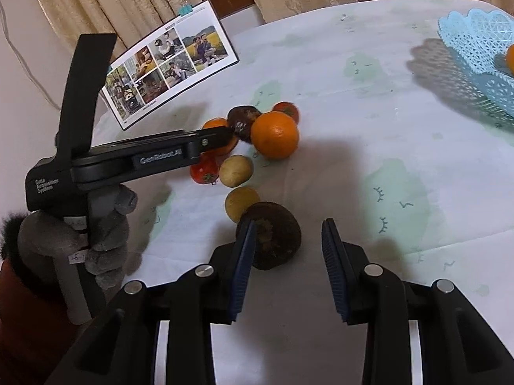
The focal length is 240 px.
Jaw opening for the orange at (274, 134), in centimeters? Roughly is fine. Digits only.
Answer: 4
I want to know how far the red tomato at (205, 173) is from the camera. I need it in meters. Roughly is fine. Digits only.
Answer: 0.21
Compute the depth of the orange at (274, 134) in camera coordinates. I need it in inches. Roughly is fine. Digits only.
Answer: 7
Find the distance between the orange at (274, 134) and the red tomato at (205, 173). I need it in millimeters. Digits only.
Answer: 72
